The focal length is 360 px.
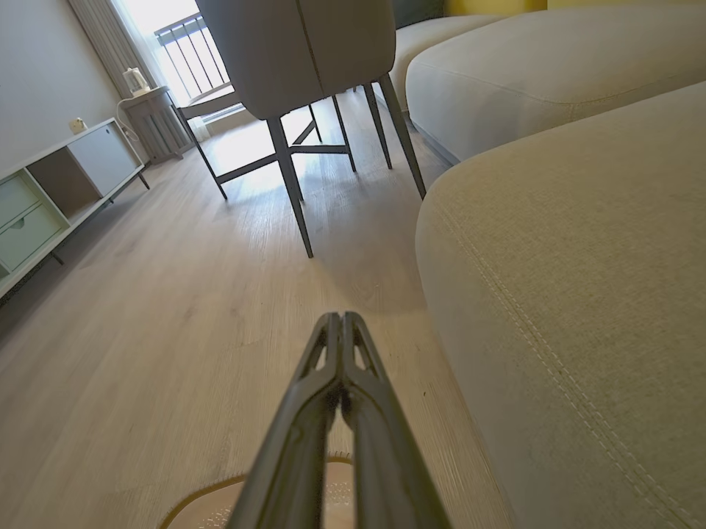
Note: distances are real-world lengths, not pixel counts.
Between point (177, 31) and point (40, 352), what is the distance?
3.231 m

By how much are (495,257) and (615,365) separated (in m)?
0.139

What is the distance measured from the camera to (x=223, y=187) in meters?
2.050

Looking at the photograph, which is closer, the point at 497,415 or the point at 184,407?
the point at 497,415

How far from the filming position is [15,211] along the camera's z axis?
153.3cm

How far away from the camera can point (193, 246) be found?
1.508 m

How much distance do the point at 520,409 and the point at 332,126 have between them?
206.9 centimetres

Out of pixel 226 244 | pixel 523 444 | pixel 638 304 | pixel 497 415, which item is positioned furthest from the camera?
pixel 226 244

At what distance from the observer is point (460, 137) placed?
1.037 metres

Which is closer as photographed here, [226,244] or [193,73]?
[226,244]

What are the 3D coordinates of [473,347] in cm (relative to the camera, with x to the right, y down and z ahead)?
(12.1, 8.4, 37.2)

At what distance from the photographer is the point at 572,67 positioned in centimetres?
68.8

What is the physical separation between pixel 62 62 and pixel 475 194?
362.3 centimetres

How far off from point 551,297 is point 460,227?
0.150m

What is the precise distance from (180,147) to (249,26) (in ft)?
10.133

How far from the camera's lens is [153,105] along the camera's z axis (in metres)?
3.155

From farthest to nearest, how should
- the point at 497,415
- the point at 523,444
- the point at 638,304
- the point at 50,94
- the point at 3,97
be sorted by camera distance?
the point at 50,94
the point at 3,97
the point at 497,415
the point at 523,444
the point at 638,304

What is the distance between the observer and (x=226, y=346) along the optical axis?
907 mm

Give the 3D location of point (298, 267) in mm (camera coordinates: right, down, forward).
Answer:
(-167, 10, 1099)

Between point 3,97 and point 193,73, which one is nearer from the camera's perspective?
point 3,97

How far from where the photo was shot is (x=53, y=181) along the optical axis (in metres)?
1.976

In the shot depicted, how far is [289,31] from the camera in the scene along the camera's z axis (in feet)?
2.570

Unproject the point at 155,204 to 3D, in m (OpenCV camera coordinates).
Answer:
(-1.272, -0.386, 2.273)
